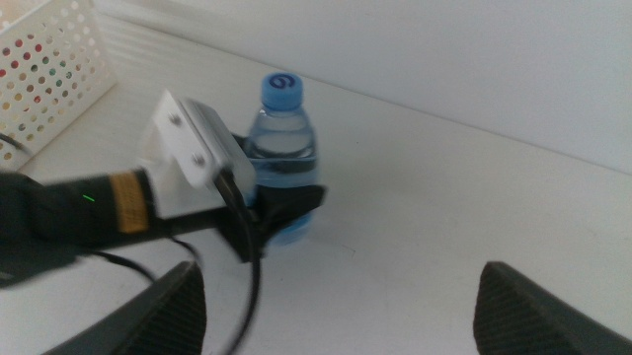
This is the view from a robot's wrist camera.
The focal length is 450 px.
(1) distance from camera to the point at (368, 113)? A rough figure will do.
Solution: Approximately 0.57 m
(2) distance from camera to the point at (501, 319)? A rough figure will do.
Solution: Approximately 0.10 m
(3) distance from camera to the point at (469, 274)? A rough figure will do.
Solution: Approximately 0.43 m
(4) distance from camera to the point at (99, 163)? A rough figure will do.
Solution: Approximately 0.51 m
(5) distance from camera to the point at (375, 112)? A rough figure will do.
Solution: Approximately 0.57 m
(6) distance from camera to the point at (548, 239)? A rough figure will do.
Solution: Approximately 0.45 m
